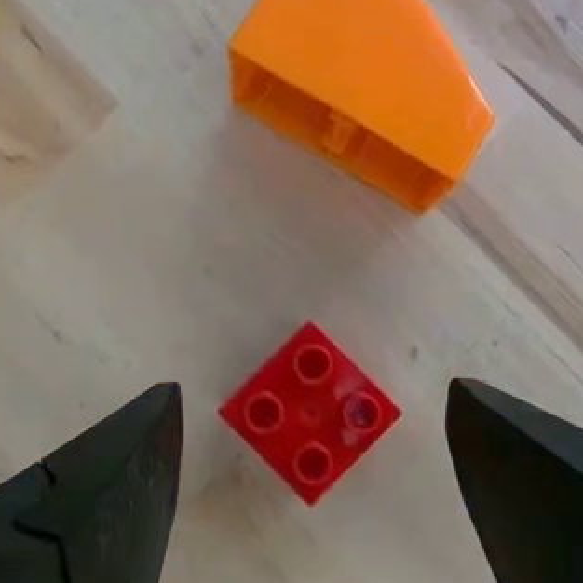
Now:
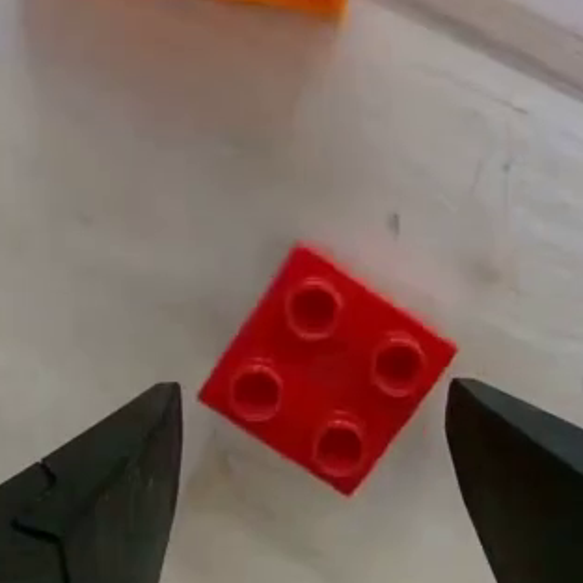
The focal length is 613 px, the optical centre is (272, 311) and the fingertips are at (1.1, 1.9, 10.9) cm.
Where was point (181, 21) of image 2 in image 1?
[321, 179]
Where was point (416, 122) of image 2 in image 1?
[447, 295]
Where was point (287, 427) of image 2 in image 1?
[279, 443]
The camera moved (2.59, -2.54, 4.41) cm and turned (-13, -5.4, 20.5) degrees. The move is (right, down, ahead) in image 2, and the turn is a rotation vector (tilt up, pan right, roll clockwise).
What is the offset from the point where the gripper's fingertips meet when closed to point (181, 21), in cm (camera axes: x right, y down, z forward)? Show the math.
Same point in image 1: (321, 179)
Lens distortion: small
Without the rotation = (321, 179) rotated by (13, 5.4, -20.5) degrees = (305, 3)
Shift in x = 305 − 181 = 124 px
Pixels from centre = 305 − 272 = 33 px
Depth = (focal length × move right − pixels from centre × move ahead) ÷ shift = (613 × 2.59 − 33 × 4.41) ÷ 124 = (1587.67 − 145.53) ÷ 124 = 1442.14 ÷ 124 = 11.6 cm
Right of the camera = (x − centre x) × depth ÷ focal length = (181 − 272) × 11.6 ÷ 613 = -1.7 cm
Down from the camera = (y − centre y) × depth ÷ focal length = (21 − 311) × 11.6 ÷ 613 = -5.5 cm
From the fingertips = (right, down, depth) − fingertips = (-1.7, -5.5, 11.6) − (1.1, 1.9, 10.9) = (-2.8, -7.4, 0.7) cm
Is that point where the fingertips would close? no
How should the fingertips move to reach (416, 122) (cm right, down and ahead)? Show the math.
Same point in image 1: (447, 295)
Lens distortion: small
Without the rotation = (447, 295) rotated by (13, 5.4, -20.5) degrees = (476, 76)
Shift in x = 476 − 416 = 60 px
Pixels from centre = 476 − 272 = 204 px
Depth = (focal length × move right − pixels from centre × move ahead) ÷ shift = (613 × 2.59 − 204 × 4.41) ÷ 60 = (1587.67 − 899.64) ÷ 60 = 688.03 ÷ 60 = 11.5 cm
Right of the camera = (x − centre x) × depth ÷ focal length = (416 − 272) × 11.5 ÷ 613 = 2.7 cm
Down from the camera = (y − centre y) × depth ÷ focal length = (122 − 311) × 11.5 ÷ 613 = -3.5 cm
From the fingertips = (right, down, depth) − fingertips = (2.7, -3.5, 11.5) − (1.1, 1.9, 10.9) = (1.6, -5.4, 0.6) cm
Is that point where the fingertips would close? no
